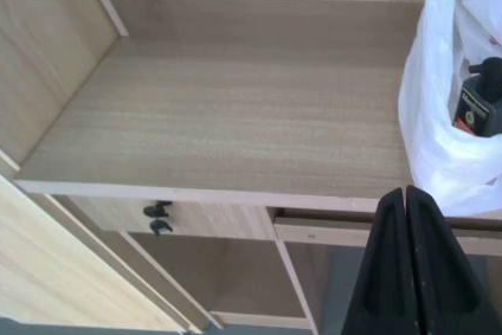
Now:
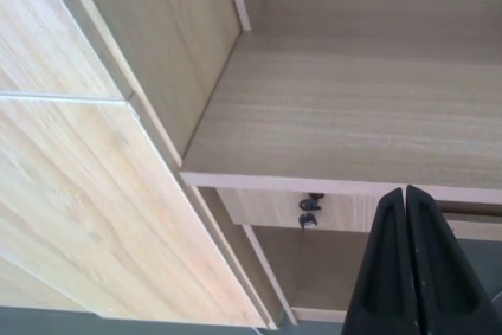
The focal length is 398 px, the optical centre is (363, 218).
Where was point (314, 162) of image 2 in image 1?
[150, 170]
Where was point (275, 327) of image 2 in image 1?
[199, 331]
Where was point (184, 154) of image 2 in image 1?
[22, 162]
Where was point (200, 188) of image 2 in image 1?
[54, 196]
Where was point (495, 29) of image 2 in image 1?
[376, 32]
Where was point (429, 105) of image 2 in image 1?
[284, 111]
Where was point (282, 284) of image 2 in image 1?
[189, 289]
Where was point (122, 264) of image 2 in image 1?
[12, 270]
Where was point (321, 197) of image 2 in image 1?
[169, 204]
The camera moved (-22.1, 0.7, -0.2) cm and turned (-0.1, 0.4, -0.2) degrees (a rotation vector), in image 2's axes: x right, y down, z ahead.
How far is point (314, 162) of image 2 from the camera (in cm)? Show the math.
Same point in image 1: (150, 170)
Lens distortion: small
Without the rotation = (150, 170) rotated by (0.1, -0.4, 0.2) degrees = (147, 168)
Disparity in x = 147 - 314 = -167 px
Pixels from centre = 147 - 363 = -216 px
Depth = (focal length * move right - pixels from centre * move ahead) / disparity = (398 * (-22.1) - (-216) * (-0.2)) / (-167) = (-8795.8 - 43.2) / (-167) = -8839 / (-167) = 52.9 cm
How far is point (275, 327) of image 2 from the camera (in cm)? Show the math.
Same point in image 1: (199, 331)
Lens distortion: small
Without the rotation = (199, 331) rotated by (0.1, -0.4, 0.2) degrees = (195, 330)
Disparity in x = 195 - 275 = -80 px
Pixels from centre = 195 - 363 = -168 px
Depth = (focal length * move right - pixels from centre * move ahead) / disparity = (398 * (-22.1) - (-168) * (-0.2)) / (-80) = (-8795.8 - 33.6) / (-80) = -8829.4 / (-80) = 110.4 cm
